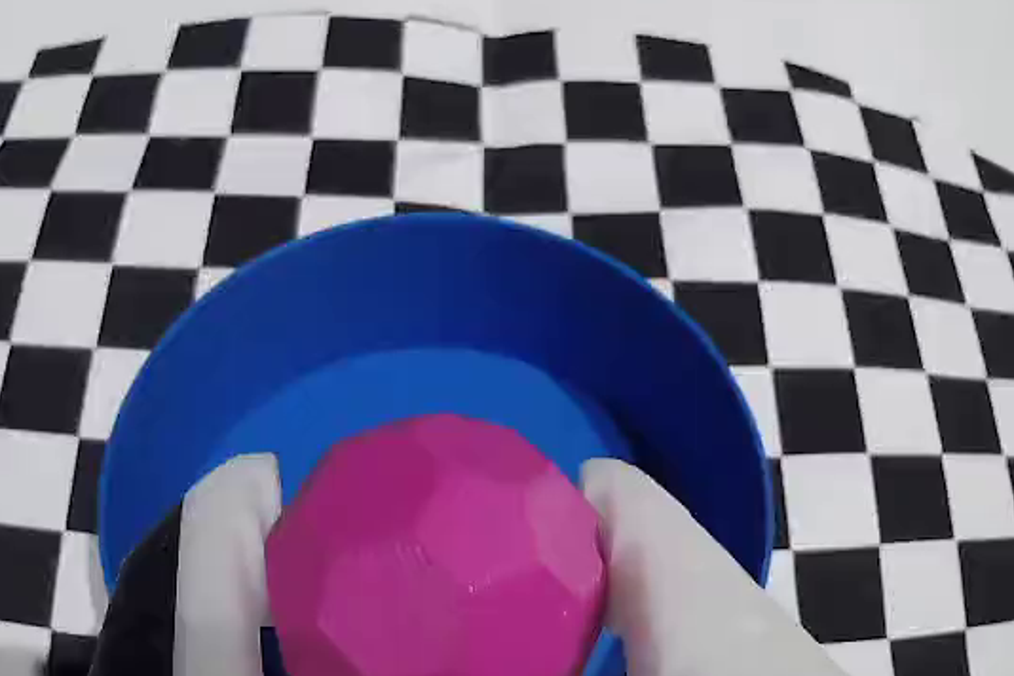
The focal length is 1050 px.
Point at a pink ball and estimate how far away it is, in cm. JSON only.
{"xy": [435, 564], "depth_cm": 9.2}
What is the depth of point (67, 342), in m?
0.202
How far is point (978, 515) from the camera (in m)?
0.199
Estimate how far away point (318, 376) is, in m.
0.202
